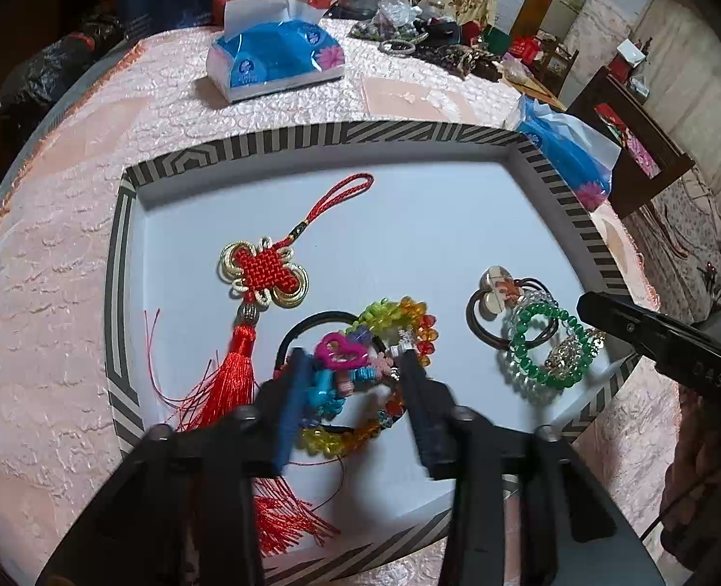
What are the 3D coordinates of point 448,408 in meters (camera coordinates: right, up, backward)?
(0.027, -0.035, -0.083)

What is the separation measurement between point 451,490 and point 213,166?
0.23 m

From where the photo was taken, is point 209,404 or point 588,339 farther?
point 588,339

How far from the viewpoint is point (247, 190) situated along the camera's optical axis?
0.17 meters

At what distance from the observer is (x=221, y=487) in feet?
0.17

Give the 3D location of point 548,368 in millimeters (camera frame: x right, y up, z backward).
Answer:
(121, -49, -159)

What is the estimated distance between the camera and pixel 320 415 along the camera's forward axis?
5.08 inches

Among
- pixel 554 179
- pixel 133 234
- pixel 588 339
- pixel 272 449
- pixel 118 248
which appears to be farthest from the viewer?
pixel 554 179

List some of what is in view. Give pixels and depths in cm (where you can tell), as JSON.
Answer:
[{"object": "pink heart", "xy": [342, 353], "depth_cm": 13.4}, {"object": "green bead bracelet", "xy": [544, 349]}, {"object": "red Chinese knot tassel", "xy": [265, 271], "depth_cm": 14.9}]

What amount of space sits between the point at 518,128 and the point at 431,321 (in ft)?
0.77

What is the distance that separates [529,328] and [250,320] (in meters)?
0.17

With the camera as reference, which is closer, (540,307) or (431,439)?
(431,439)

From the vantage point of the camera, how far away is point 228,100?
0.22 meters

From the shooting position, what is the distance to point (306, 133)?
16.8 cm

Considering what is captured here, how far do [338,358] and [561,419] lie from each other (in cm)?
15.5

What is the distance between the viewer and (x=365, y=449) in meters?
0.13

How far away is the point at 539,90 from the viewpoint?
4.774ft

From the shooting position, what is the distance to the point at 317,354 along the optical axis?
0.435 feet
